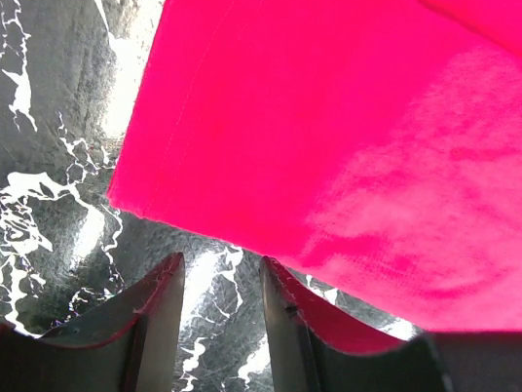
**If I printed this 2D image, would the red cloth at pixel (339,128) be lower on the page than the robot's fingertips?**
No.

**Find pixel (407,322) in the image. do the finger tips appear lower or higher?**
In the image, the finger tips appear higher than pixel (407,322).

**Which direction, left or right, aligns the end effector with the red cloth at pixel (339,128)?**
Right.

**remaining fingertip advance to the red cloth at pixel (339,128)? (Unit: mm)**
Still 26 mm.

